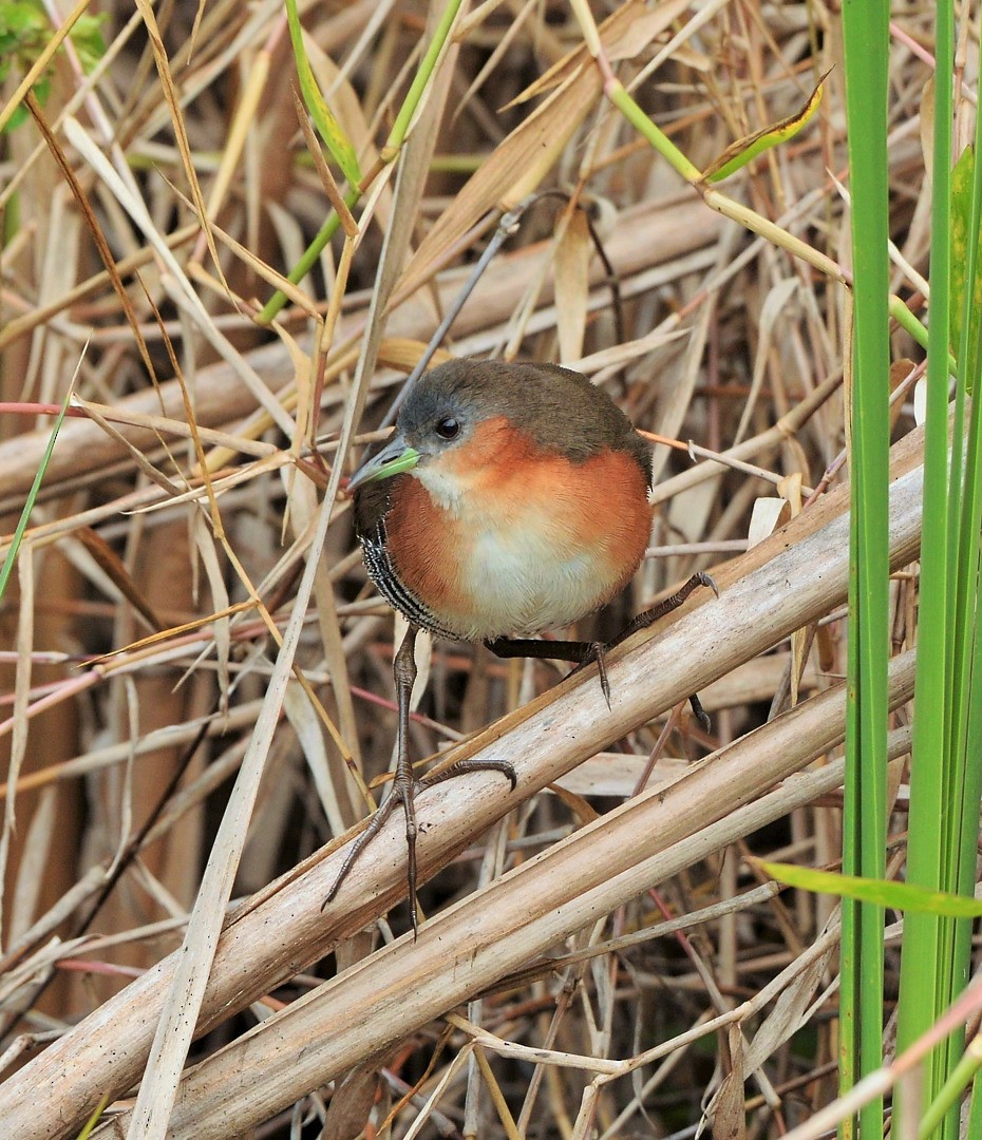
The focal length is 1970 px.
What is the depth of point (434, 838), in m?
0.406
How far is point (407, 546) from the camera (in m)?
0.458
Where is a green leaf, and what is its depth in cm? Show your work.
Position in the image: (763, 139)
Edge pixels: (705, 181), (828, 73)
Apparent size = sqrt((828 - 705)^2 + (181 - 73)^2) = 164 px
Physical size: about 3.3 cm
Distance from the camera = focal length * physical size / apparent size = 1970 * 3.3 / 164 = 39.6 cm
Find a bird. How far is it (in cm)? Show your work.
Position in the image: (502, 531)
Edge pixels: (415, 932), (552, 367)
Apparent size = sqrt((552 - 415)^2 + (932 - 367)^2) = 581 px
Physical size: about 13.4 cm
Distance from the camera = focal length * physical size / apparent size = 1970 * 13.4 / 581 = 45.4 cm
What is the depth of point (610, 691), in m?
0.408
